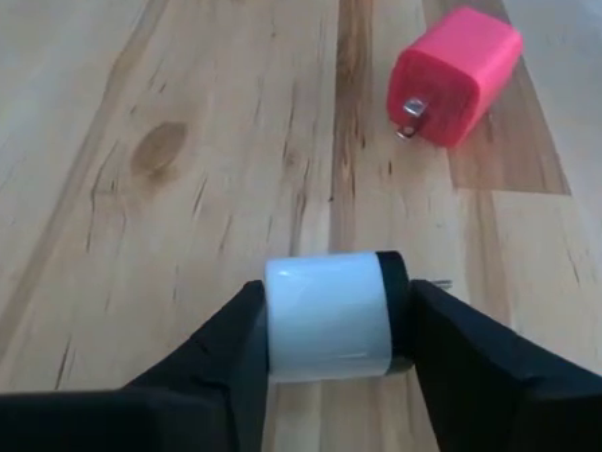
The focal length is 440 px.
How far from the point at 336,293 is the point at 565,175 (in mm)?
117

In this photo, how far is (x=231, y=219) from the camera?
14.6 cm

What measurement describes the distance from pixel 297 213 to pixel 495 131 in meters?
0.089

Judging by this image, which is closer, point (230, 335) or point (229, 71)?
point (230, 335)

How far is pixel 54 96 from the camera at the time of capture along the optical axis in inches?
7.03

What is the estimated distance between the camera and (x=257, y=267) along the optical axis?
0.136m

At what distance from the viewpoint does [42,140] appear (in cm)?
16.4

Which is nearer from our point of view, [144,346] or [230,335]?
[230,335]

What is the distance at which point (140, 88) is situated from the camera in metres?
0.182

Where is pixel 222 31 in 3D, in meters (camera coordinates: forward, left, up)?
(0.207, 0.038, 0.093)

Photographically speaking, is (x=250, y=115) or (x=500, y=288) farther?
(x=250, y=115)

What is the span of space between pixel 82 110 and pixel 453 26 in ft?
0.478

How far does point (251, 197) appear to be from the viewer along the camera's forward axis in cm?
15.1

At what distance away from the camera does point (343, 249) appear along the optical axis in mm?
140

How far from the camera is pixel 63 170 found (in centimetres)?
15.6

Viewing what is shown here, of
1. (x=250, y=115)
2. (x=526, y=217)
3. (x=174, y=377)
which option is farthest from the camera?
(x=250, y=115)

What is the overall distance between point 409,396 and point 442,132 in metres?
0.095

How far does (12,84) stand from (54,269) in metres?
0.099

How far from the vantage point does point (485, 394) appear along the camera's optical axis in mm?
67

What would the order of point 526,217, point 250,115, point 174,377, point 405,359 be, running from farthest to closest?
point 250,115 > point 526,217 > point 405,359 > point 174,377

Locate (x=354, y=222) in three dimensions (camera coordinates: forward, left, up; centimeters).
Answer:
(14.6, -1.8, 0.1)

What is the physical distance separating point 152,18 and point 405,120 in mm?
137

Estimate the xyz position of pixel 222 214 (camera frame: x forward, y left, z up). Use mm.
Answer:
(147, 26, 4)
